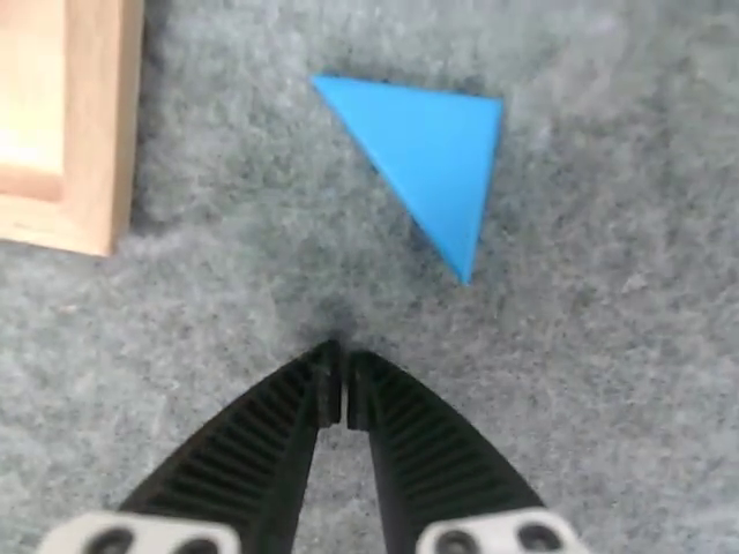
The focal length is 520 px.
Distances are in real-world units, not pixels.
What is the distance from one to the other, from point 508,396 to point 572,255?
36 mm

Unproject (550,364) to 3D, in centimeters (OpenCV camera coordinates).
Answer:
(3.9, 2.0, 11.9)

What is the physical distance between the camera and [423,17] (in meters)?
0.095

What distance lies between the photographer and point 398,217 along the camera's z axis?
10.7cm

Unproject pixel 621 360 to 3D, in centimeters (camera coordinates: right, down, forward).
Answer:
(5.5, 1.9, 11.9)

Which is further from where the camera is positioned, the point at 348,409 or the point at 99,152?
the point at 348,409

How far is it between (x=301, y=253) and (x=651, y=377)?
3.35 inches

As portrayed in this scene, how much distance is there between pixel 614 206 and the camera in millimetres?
107

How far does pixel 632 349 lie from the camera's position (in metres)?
0.118

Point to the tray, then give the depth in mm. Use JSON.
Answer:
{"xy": [87, 128], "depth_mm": 92}

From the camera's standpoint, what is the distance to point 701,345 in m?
0.119

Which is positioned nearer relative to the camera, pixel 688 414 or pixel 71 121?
pixel 71 121

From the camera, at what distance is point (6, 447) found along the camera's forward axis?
4.84 inches

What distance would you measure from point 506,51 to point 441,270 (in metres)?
0.044

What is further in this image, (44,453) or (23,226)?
(44,453)

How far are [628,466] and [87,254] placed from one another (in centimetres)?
13.4

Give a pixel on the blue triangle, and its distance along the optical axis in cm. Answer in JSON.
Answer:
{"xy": [434, 150], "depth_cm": 9.4}

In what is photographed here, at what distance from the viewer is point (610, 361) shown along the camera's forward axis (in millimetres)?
119

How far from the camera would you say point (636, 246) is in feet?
0.361
